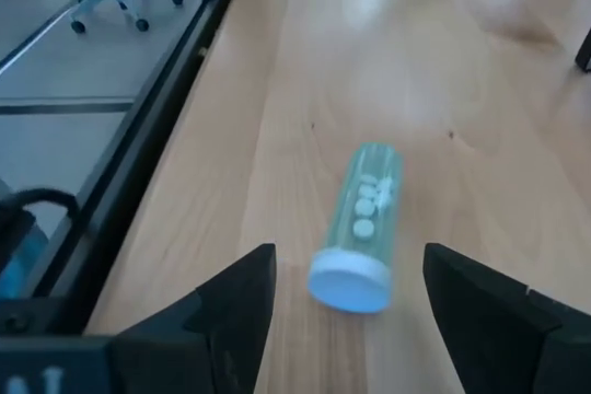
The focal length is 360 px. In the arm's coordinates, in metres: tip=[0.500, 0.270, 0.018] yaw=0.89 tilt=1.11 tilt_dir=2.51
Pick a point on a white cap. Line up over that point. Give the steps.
White cap: pixel (348, 286)
Going straight down, the gripper lands at: (360, 259)
Gap right in the image ≈ -0.005 m
Gap up in the image ≈ -0.005 m
Image right, in the arm's axes = (cos(yaw), sin(yaw)) = (cos(0.89), sin(0.89)) = (0.629, 0.777)
Image up, in the arm's axes = (-sin(yaw), cos(yaw)) = (-0.777, 0.629)
Move = gap right × image right + gap up × image up = -0.005 × (0.629, 0.777) + (-0.005) × (-0.777, 0.629) = (0.001, -0.007) m
Target = tip + move = (0.500, 0.270) + (0.001, -0.007) = (0.501, 0.263) m
Distance to move = √(0.001² + (-0.007)²) = 0.007 m
Lined up to begin with (within 0.02 m)? 0.007 < 0.02, so yes
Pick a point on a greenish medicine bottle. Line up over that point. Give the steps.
Greenish medicine bottle: pixel (360, 223)
Going straight down, the gripper lands at: (360, 259)
Gap right in the image ≈ 0.000 m
Gap up in the image ≈ 0.016 m
Image right, in the arm's axes = (cos(yaw), sin(yaw)) = (cos(0.89), sin(0.89)) = (0.629, 0.777)
Image up, in the arm's axes = (-sin(yaw), cos(yaw)) = (-0.777, 0.629)
Move = gap right × image right + gap up × image up = 0.000 × (0.629, 0.777) + 0.016 × (-0.777, 0.629) = (-0.012, 0.010) m
Target = tip + move = (0.500, 0.270) + (-0.012, 0.010) = (0.488, 0.280) m
Distance to move = √((-0.012)² + 0.010²) = 0.016 m
Lined up to begin with (within 0.02 m)? 0.016 < 0.02, so yes
